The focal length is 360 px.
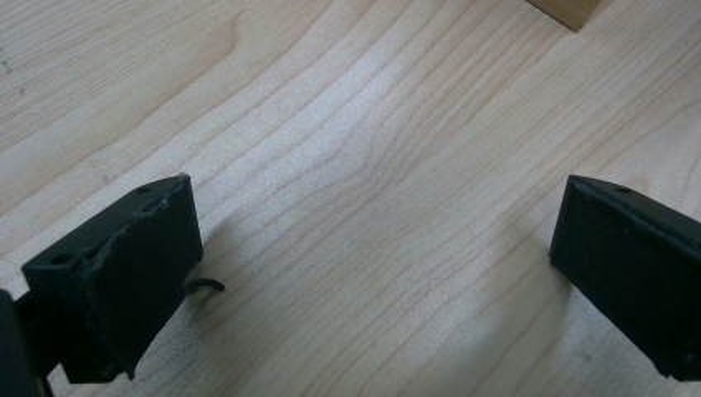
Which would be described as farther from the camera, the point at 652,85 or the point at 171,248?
the point at 652,85

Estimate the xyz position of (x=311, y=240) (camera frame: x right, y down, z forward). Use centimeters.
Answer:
(-1.0, 1.1, 9.6)

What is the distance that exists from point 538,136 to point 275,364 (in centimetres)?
9.8

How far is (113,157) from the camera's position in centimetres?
10.5

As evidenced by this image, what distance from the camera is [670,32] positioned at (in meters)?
0.126

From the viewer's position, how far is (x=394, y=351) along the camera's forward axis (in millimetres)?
86

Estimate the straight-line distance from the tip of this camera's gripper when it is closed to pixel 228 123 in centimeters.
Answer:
4.6

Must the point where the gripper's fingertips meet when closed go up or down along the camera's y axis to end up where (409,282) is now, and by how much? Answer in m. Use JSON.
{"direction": "down", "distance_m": 0.026}

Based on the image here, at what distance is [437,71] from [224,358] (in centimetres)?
10.4

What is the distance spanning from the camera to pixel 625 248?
6.7 cm

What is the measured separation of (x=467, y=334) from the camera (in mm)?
88

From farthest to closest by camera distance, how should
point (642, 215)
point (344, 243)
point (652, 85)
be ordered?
point (652, 85) > point (344, 243) > point (642, 215)

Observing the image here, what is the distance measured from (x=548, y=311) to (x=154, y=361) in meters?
0.097

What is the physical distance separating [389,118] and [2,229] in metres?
0.112

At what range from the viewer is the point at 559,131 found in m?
0.110

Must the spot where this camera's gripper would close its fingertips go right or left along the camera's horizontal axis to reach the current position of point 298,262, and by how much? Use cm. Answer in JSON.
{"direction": "left", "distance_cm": 1.8}

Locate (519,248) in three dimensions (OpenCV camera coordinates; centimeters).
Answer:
(4.5, 1.3, 9.6)

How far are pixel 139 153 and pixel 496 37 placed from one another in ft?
0.401

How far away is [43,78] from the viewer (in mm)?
115

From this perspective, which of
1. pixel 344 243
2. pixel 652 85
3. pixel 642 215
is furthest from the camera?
pixel 652 85

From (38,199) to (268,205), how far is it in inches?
2.53

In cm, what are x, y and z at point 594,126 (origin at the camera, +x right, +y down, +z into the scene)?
(7.6, -2.2, 11.1)

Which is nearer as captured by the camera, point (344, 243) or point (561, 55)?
point (344, 243)

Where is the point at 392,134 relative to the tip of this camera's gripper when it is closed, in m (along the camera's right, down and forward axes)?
(0.008, -0.015, 0.001)

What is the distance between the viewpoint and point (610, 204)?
6.9 centimetres

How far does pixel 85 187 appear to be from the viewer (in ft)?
0.331
